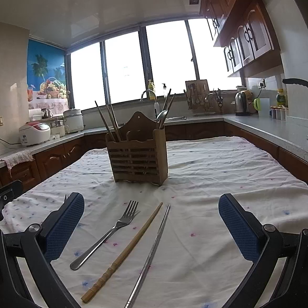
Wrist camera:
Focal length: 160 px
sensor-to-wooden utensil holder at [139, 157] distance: 0.397 meters
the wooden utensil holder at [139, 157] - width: 0.157 meters
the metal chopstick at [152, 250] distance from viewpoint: 0.192 meters
